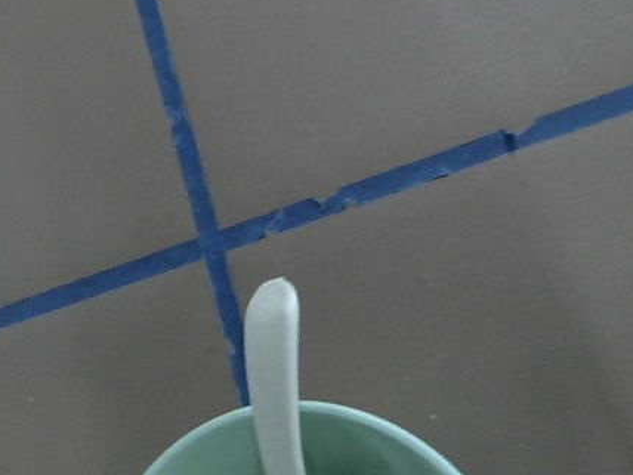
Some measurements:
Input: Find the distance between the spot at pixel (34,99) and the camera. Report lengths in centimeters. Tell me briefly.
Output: The spot at pixel (34,99) sits 32.3 centimeters from the camera.
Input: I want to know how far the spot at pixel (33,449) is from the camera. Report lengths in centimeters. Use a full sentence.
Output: The z-distance from the camera to the spot at pixel (33,449) is 29.1 centimeters.
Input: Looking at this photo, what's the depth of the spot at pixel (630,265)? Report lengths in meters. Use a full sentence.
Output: The camera sees the spot at pixel (630,265) at a depth of 0.256 meters.
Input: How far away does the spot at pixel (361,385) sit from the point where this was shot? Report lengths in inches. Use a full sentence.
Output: The range from the camera to the spot at pixel (361,385) is 10.5 inches.
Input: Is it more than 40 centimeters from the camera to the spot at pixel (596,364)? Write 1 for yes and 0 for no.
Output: 0
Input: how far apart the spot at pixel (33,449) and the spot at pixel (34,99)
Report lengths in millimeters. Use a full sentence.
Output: The straight-line distance between the spot at pixel (33,449) and the spot at pixel (34,99) is 163 millimeters.
